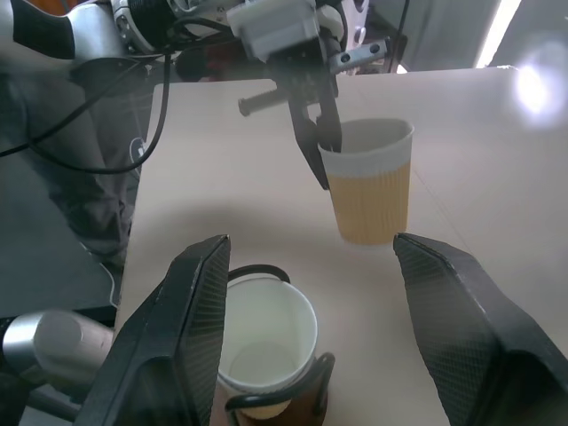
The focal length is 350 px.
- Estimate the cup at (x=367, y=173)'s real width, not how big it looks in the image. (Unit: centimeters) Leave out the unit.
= 6.2
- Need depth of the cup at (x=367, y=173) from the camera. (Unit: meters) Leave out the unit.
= 0.243
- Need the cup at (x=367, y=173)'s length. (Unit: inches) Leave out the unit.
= 3.9
